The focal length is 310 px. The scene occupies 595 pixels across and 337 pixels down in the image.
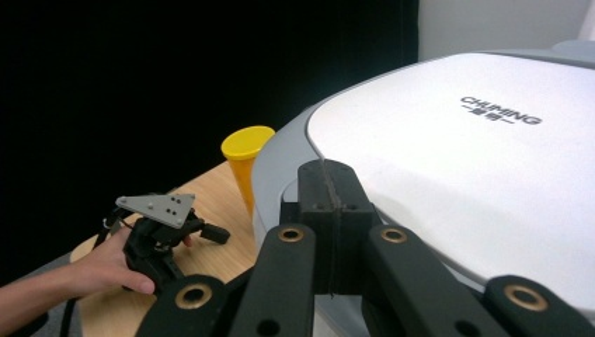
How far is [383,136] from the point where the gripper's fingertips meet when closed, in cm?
5.5

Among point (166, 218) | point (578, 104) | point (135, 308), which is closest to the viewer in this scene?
point (578, 104)

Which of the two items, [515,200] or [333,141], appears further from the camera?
[333,141]

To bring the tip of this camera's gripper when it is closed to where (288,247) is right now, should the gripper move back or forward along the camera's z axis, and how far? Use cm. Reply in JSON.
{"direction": "back", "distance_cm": 4.6}

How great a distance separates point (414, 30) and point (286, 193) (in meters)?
1.803

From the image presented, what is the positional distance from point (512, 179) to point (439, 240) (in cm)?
4.7

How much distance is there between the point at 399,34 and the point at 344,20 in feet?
1.078

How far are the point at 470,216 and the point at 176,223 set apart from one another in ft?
1.018

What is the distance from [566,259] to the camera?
0.086m

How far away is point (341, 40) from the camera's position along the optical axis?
4.514ft

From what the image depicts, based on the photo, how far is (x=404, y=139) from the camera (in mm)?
144

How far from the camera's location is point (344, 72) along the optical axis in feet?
4.810

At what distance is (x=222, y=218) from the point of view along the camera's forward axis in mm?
508

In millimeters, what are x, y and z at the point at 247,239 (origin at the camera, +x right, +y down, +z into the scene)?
(-74, 107, 459)

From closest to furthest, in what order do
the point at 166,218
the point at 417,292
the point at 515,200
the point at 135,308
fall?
the point at 417,292
the point at 515,200
the point at 166,218
the point at 135,308

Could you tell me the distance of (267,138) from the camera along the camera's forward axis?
388 millimetres

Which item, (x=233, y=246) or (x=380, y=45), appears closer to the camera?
(x=233, y=246)

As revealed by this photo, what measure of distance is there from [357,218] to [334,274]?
0.055ft

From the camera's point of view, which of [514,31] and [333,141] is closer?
[333,141]

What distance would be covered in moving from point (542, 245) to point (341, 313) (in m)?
0.065

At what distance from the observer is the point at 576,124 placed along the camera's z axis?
0.129 meters

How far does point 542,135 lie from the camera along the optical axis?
128 mm

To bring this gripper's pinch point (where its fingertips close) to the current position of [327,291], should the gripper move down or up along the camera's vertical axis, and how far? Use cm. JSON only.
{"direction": "down", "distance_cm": 2.7}

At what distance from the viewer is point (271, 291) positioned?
5.4 centimetres

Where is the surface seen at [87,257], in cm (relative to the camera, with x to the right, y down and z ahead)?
(-25.3, 10.8, 36.6)

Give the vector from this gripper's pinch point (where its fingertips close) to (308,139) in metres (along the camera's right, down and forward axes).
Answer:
(-0.003, -0.021, 0.049)

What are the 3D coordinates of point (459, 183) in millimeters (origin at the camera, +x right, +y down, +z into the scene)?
(62, 6, 117)
